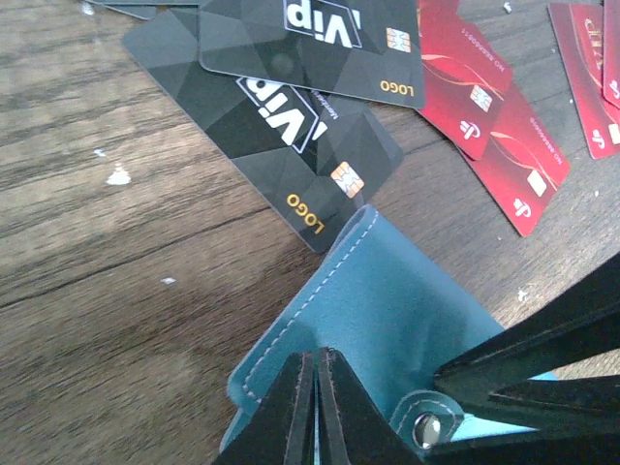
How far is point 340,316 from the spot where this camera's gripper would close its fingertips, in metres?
0.02

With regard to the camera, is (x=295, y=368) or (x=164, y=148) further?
(x=164, y=148)

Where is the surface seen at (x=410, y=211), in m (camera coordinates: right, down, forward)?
(0.036, -0.009, 0.140)

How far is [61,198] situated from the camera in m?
0.10

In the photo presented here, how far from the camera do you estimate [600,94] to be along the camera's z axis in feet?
0.68

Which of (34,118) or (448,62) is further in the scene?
(448,62)

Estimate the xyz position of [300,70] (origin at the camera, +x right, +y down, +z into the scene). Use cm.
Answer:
(-0.4, -5.6, 12.7)

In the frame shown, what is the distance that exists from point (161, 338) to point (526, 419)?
0.10 metres

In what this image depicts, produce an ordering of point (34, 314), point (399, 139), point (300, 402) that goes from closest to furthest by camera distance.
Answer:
point (300, 402) → point (34, 314) → point (399, 139)

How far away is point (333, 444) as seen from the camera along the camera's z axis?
2.21 inches

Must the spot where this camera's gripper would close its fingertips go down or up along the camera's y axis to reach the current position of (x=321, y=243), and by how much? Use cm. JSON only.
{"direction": "up", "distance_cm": 3.2}

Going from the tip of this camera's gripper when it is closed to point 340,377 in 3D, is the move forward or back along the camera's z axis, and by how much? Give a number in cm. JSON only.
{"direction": "back", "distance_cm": 1.8}

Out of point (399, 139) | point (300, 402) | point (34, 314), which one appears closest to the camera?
point (300, 402)

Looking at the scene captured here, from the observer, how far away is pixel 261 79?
12.1 cm

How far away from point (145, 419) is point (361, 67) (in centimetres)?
13.1

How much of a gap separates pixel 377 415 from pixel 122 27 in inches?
4.65

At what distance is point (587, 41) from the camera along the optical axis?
0.684ft

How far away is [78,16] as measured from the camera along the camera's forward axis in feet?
0.33

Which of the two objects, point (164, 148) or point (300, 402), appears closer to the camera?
point (300, 402)

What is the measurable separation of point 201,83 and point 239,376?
8.4 centimetres

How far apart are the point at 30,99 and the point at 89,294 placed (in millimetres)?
52

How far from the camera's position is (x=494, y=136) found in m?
0.17

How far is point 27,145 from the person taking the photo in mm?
93

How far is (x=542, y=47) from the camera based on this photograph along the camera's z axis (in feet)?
0.62

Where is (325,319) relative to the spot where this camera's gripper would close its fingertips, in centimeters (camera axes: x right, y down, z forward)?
(0.3, -1.3, 0.5)

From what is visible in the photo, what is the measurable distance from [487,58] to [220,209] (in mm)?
140

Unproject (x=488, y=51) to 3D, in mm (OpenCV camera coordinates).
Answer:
(79, -83, 170)
